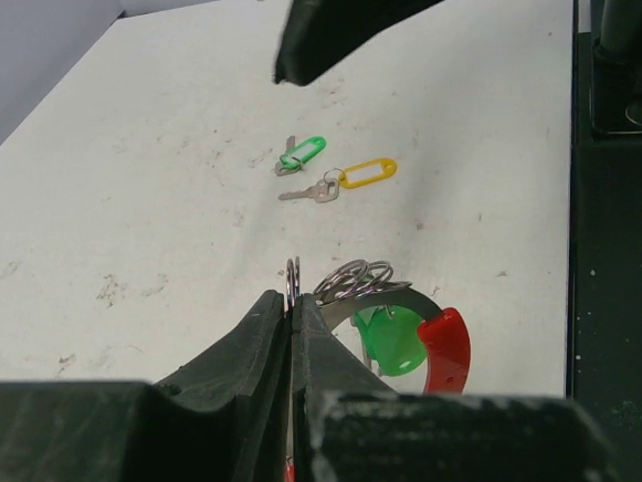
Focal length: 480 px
Between the spot at column 572, row 71 and the spot at column 603, row 259, the more distant from the lens is the spot at column 572, row 71.
The spot at column 335, row 447 has a depth from the camera of 3.1 cm.
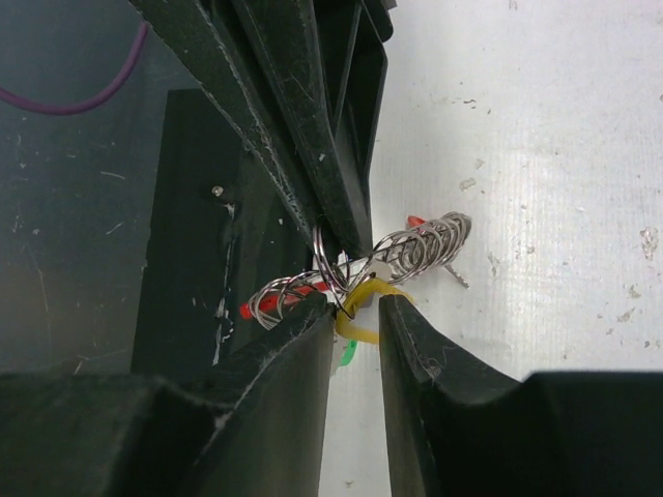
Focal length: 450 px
Between the spot at column 471, row 254 and the spot at column 316, row 108, the more distant from the lens is the spot at column 471, row 254.
The spot at column 153, row 290 has a depth from the camera of 36.2 cm.
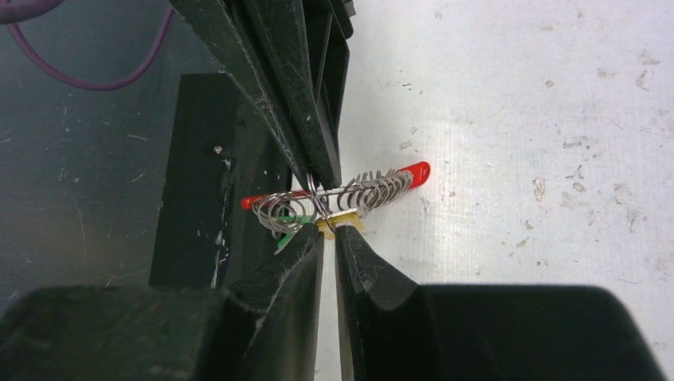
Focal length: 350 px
Between the spot at column 167, row 253 and the spot at column 479, row 277, the more distant from the lens is the spot at column 167, row 253.
The spot at column 459, row 273 has a depth from the camera of 30.0 cm.
